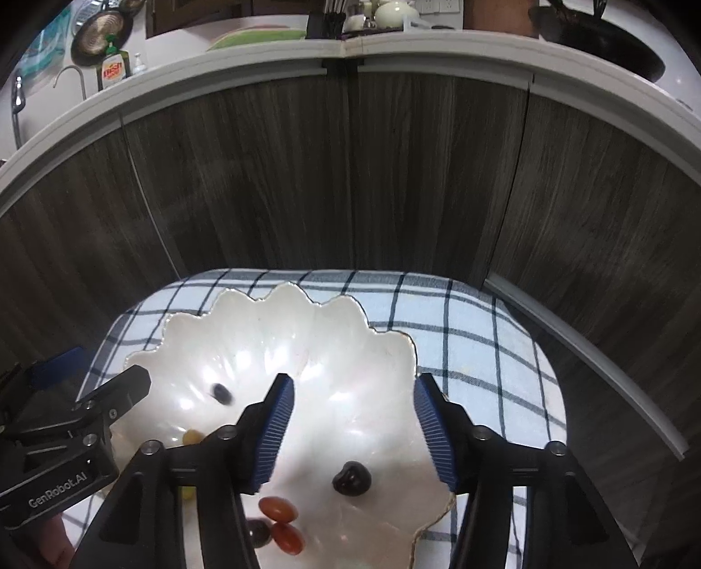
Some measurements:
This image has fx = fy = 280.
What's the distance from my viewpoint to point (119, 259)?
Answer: 0.376 metres
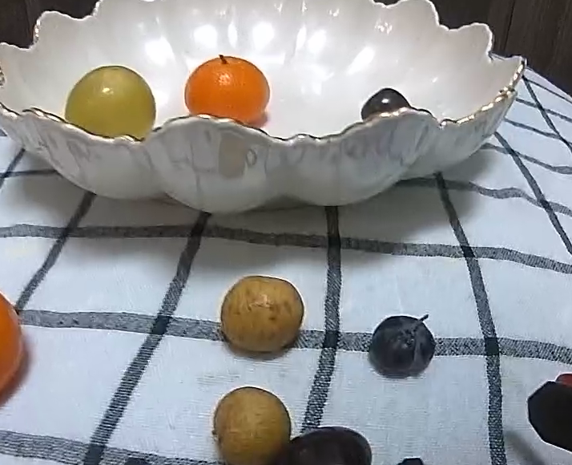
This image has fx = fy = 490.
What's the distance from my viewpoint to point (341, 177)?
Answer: 0.174 metres
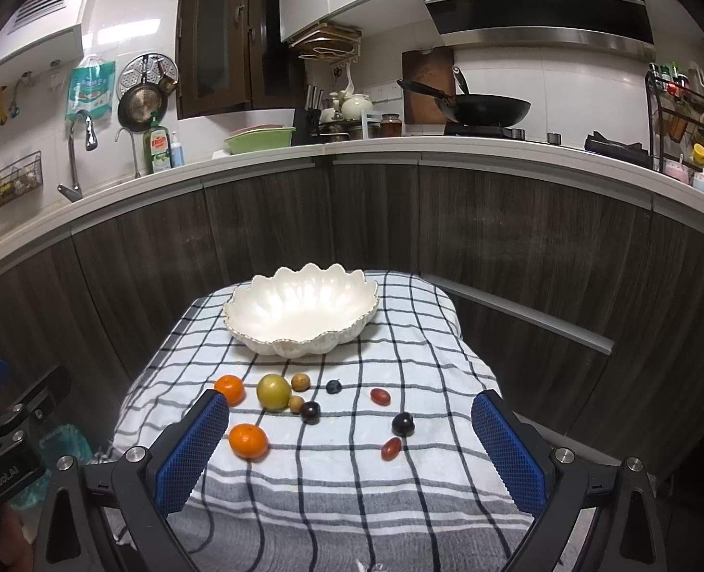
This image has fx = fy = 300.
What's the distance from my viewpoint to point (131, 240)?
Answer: 0.610 metres
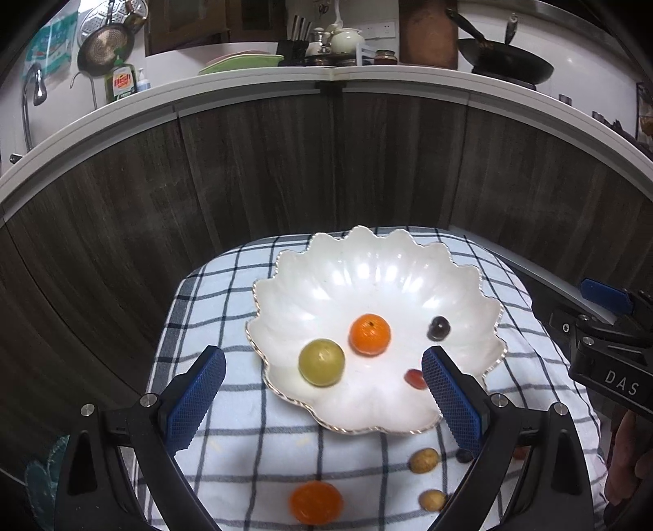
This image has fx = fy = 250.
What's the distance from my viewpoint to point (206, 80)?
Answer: 0.321 metres
